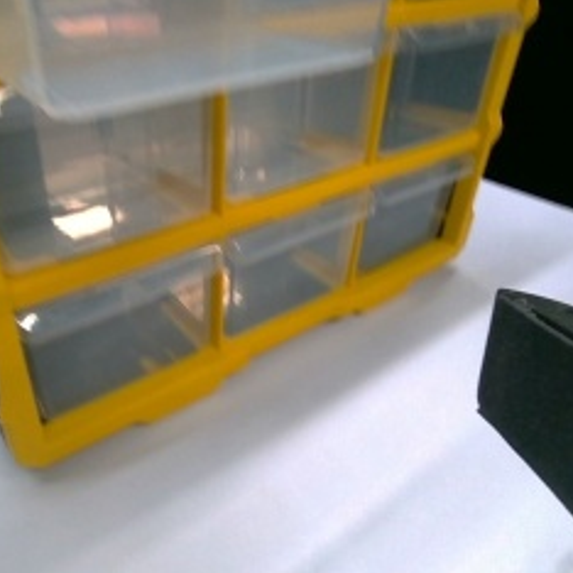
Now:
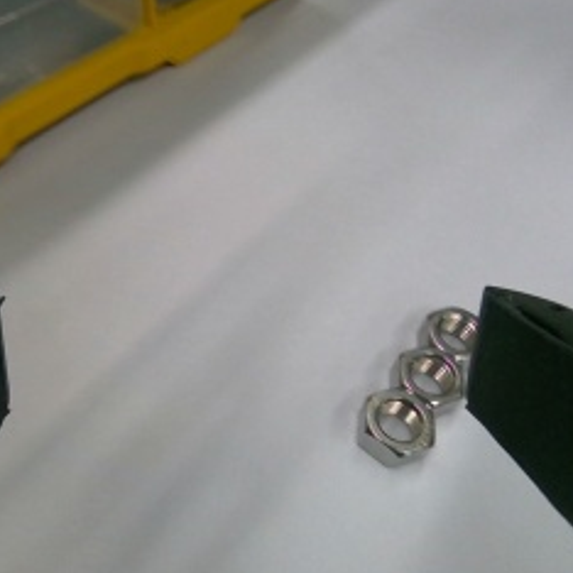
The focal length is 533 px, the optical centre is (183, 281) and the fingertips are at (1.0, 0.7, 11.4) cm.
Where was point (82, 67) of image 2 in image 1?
[300, 312]
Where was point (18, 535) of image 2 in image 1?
out of view
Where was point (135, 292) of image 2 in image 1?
[341, 489]
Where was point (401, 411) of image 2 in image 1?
out of view
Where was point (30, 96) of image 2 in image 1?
[266, 329]
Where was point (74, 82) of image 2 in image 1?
[294, 322]
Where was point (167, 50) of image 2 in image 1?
[357, 304]
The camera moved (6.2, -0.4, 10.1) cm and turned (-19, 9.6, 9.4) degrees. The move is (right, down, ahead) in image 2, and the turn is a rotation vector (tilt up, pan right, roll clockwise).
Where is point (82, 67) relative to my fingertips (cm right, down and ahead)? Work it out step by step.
In image 1: (300, 312)
Lens distortion: small
With the camera's turn undone = (300, 312) rotated by (19, -9.6, -9.4) degrees = (200, 120)
Parallax in x = 200 − 82 = 118 px
Pixels from centre = 200 − 183 = 17 px
Depth = (focal length × move right − pixels from centre × move ahead) ÷ parallax = (533 × 6.2 − 17 × 10.1) ÷ 118 = (3304.6 − 171.7) ÷ 118 = 3132.9 ÷ 118 = 26.6 cm
Right of the camera = (x − centre x) × depth ÷ focal length = (82 − 183) × 26.6 ÷ 533 = -5.0 cm
Down from the camera = (y − centre y) × depth ÷ focal length = (67 − 281) × 26.6 ÷ 533 = -10.7 cm
Offset = (right, down, depth) − fingertips = (-5.0, -10.7, 26.6) − (1.0, 0.7, 11.4) = (-6.0, -11.4, 15.2) cm
Between the fingers? no
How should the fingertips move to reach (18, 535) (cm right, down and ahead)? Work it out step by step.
In image 1: out of view, so can't triangulate
Estimated depth ≈ 15.7 cm
Right of the camera = (x − centre x) × depth ÷ focal length = (18 − 183) × 15.7 ÷ 533 = -4.9 cm
Down from the camera = (y − centre y) × depth ÷ focal length = (535 − 281) × 15.7 ÷ 533 = 7.5 cm
Offset = (right, down, depth) − fingertips = (-4.9, 7.5, 15.7) − (1.0, 0.7, 11.4) = (-5.9, 6.8, 4.3) cm
Between the fingers? no
